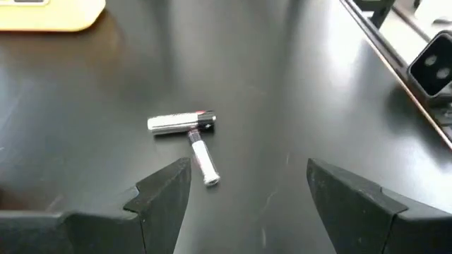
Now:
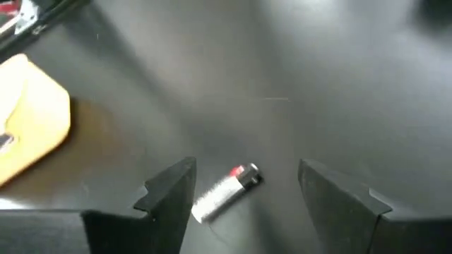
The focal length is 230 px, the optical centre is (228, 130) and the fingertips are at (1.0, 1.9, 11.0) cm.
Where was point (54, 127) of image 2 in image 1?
[82, 16]
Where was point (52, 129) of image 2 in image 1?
[79, 16]
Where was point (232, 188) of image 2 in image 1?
[189, 121]
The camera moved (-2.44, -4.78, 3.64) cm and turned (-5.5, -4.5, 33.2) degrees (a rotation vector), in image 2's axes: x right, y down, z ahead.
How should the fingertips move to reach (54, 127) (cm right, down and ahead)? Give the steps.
In image 1: (82, 16)
Lens distortion: small
With the camera's turn undone = (82, 16) rotated by (5.5, 4.5, -33.2) degrees = (58, 89)
Shift in y = 89 - 127 = -38 px
Pixels from centre = 89 - 130 = -41 px
Depth = (focal length · move down - pixels from centre · move ahead) / shift = (230 · (-4.78) - (-41) · 3.64) / (-38) = (-1099.4 - (-149.24)) / (-38) = -950.16 / (-38) = 25.0 cm
Right of the camera ≈ -19.1 cm
Down from the camera ≈ -0.4 cm
From the fingertips = (right, down, depth) - fingertips = (-19.1, -0.4, 25.0) - (1.0, 1.9, 11.0) = (-20.1, -2.3, 14.0) cm
Would closing now pinch that exact spot? no
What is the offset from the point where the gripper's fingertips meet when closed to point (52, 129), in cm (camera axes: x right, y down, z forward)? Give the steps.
In image 1: (79, 16)
Lens distortion: small
With the camera's turn undone = (79, 16) rotated by (5.5, 4.5, -33.2) degrees = (56, 91)
Shift in y = 91 - 129 = -38 px
Pixels from centre = 91 - 130 = -39 px
Depth = (focal length · move down - pixels from centre · move ahead) / shift = (230 · (-4.78) - (-39) · 3.64) / (-38) = (-1099.4 - (-141.96)) / (-38) = -957.44 / (-38) = 25.2 cm
Right of the camera ≈ -19.5 cm
Down from the camera ≈ -0.1 cm
From the fingertips = (right, down, depth) - fingertips = (-19.5, -0.1, 25.2) - (1.0, 1.9, 11.0) = (-20.5, -2.0, 14.2) cm
Would closing now pinch that exact spot? no
